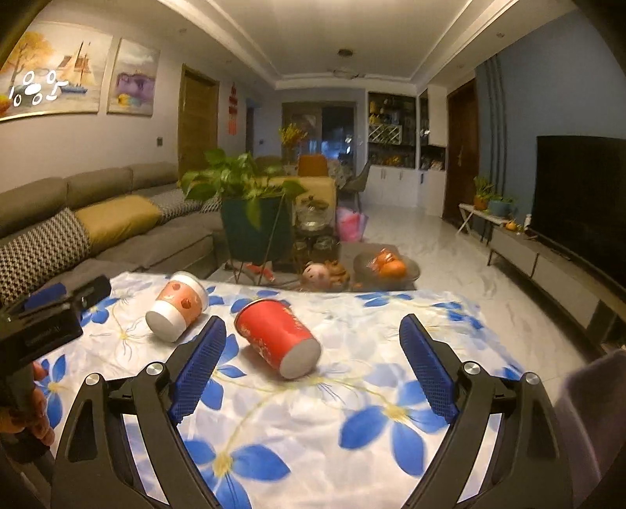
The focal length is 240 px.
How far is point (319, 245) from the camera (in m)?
0.839
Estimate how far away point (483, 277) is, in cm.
163.2
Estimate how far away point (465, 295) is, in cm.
140.1
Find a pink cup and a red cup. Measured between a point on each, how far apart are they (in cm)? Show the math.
Pink cup: pixel (178, 305), depth ≈ 26.5 cm
Red cup: pixel (278, 337), depth ≈ 22.8 cm
Offset in the image plane ≈ 13.4 cm
Depth offset = 26.5 − 22.8 = 3.7 cm
Straight-line distance = √(offset in the image plane² + depth offset²) = √(13.4² + 3.7²) = 13.9 cm
